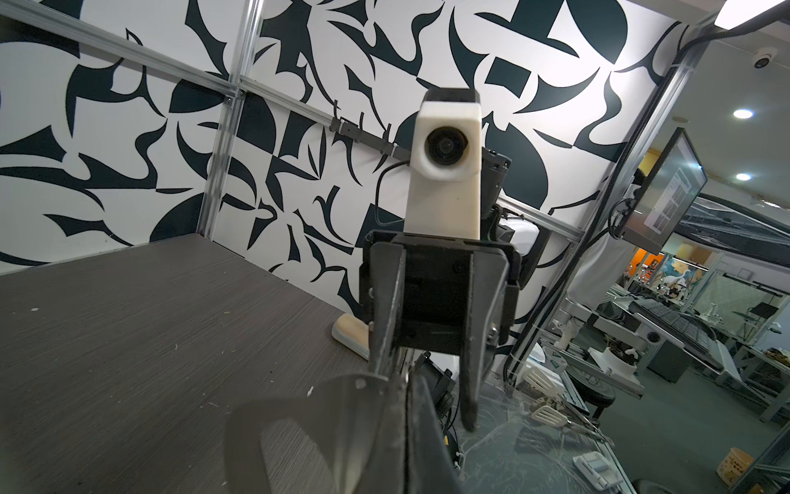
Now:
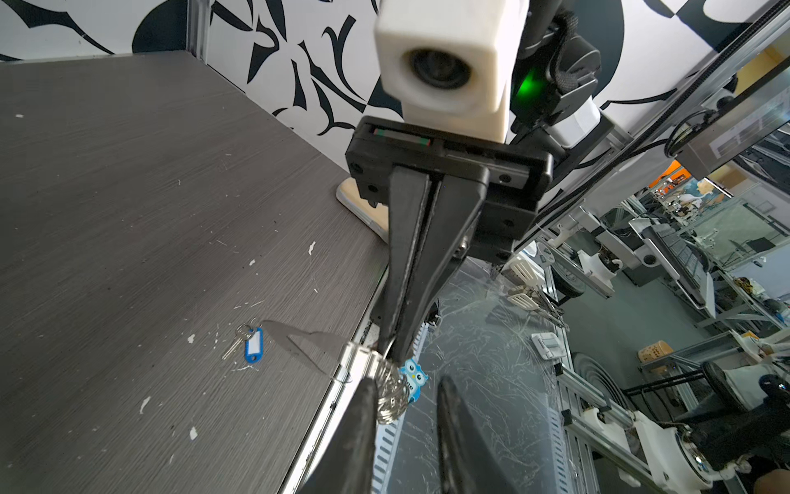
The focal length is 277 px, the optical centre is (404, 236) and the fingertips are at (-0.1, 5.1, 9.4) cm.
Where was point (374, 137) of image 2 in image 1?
[382, 243]
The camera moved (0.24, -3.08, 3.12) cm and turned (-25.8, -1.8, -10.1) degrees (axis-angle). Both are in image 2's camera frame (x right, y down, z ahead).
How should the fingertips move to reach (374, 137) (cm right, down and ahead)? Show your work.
Match in image 1: (382, 243)
Lens distortion: small, but non-square pixels can throw off triangulation
Estimated depth ~ 13.9 cm
Right of the camera ~ -1.6 cm
Down from the camera ~ -4.6 cm
From the fingertips = (right, down, depth) - fingertips = (-1.6, -4.6, 13.9) - (-0.1, 5.1, 9.4) = (-1.5, -9.7, 4.5) cm
Is that point where the fingertips would close? no
